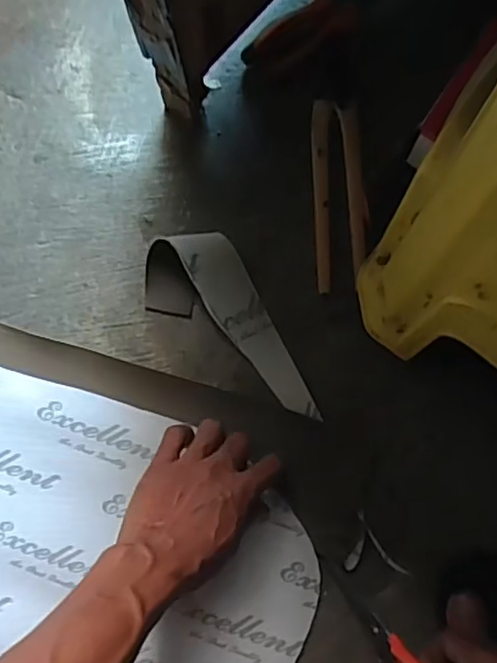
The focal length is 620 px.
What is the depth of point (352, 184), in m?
0.551
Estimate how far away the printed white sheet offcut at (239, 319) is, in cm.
53.5
